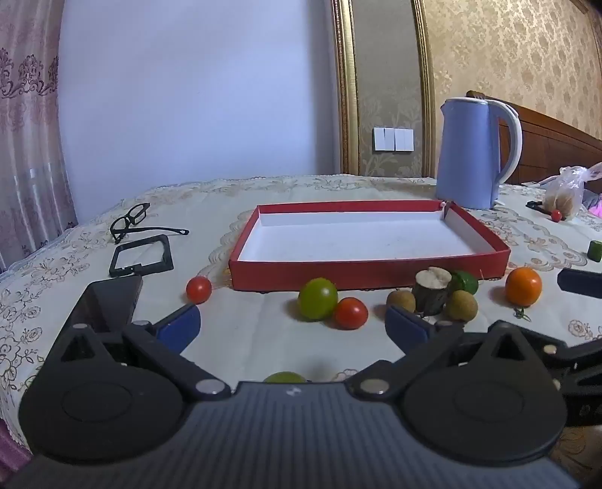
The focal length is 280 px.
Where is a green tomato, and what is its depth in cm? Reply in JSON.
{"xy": [318, 298], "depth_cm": 22.4}
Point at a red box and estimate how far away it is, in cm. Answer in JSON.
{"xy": [356, 243], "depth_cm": 36.3}
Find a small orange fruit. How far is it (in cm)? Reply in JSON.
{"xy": [523, 282], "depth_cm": 20.2}
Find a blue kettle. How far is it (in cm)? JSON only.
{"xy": [469, 173], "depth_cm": 47.6}
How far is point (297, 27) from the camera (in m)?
0.874
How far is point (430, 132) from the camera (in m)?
0.984
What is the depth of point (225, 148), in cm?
102.7
